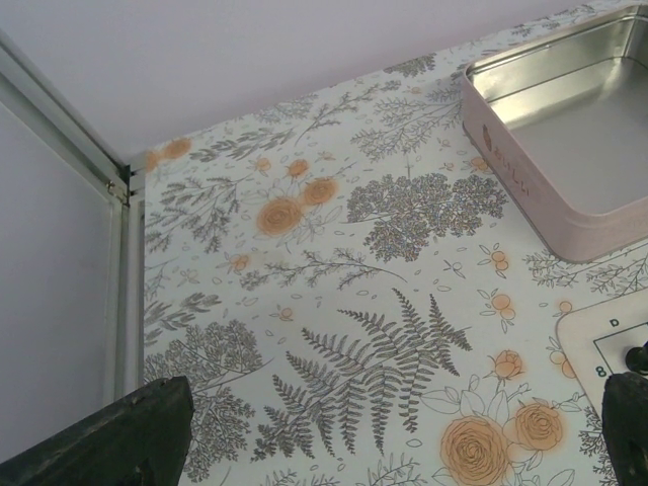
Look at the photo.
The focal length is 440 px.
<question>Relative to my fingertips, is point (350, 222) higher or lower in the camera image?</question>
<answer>Higher</answer>
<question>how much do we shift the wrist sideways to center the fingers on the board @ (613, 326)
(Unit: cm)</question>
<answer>Right: 14.4 cm</answer>
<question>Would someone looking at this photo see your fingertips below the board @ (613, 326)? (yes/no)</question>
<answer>Yes</answer>
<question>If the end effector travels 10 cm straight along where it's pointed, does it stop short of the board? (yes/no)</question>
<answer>Yes</answer>
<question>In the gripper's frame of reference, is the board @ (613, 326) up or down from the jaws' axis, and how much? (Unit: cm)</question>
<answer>Down: 9.9 cm</answer>
